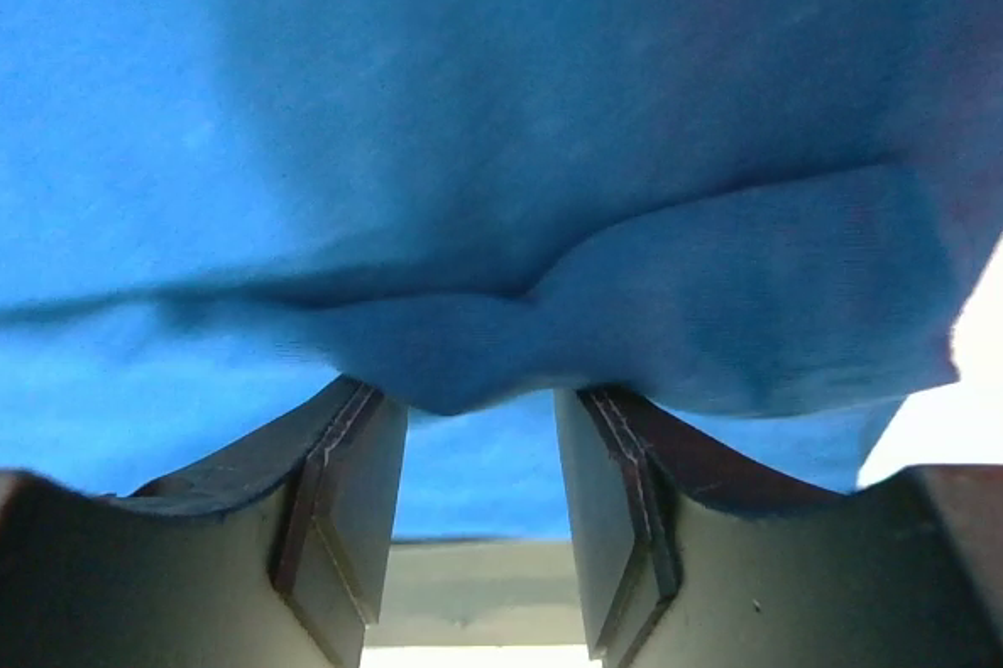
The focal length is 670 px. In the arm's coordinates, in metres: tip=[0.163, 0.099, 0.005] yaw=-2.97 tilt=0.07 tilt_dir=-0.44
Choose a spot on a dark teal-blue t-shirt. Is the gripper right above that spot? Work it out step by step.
Dark teal-blue t-shirt: at (452, 207)
Spot straight below the gripper: (468, 355)
Error right in the image ≈ -0.002 m
Error up in the image ≈ 0.048 m
Image right, in the arm's axes = (cos(yaw), sin(yaw)) = (cos(-2.97), sin(-2.97)) = (-0.985, -0.171)
Image up, in the arm's axes = (-sin(yaw), cos(yaw)) = (0.171, -0.985)
Move = error right × image right + error up × image up = -0.002 × (-0.985, -0.171) + 0.048 × (0.171, -0.985) = (0.010, -0.047) m
Target = tip + move = (0.163, 0.099) + (0.010, -0.047) = (0.173, 0.052) m
Length of the move = √(0.010² + (-0.047)²) = 0.048 m
Lined up (within 0.02 m)? 0.048 ≥ 0.02, so no
